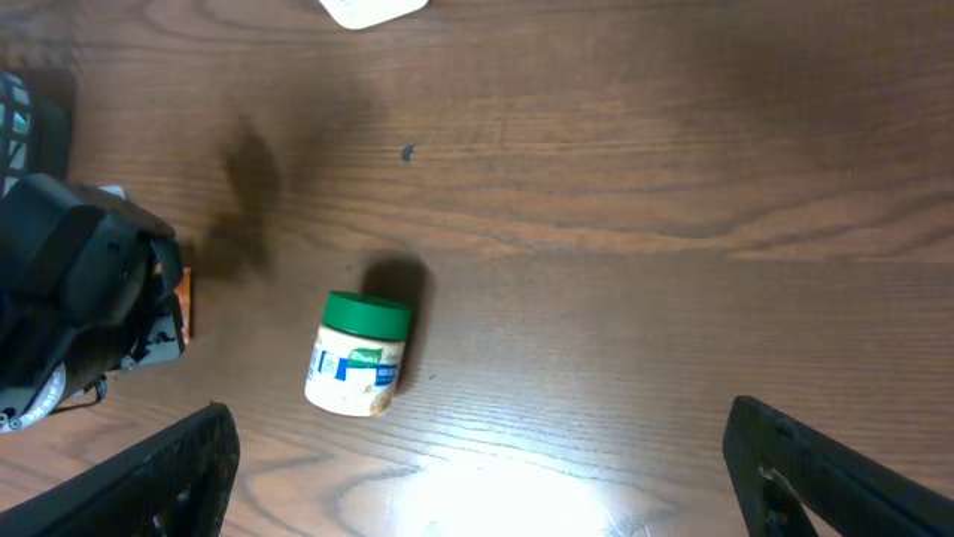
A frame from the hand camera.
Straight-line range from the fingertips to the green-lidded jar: 26.7 cm.
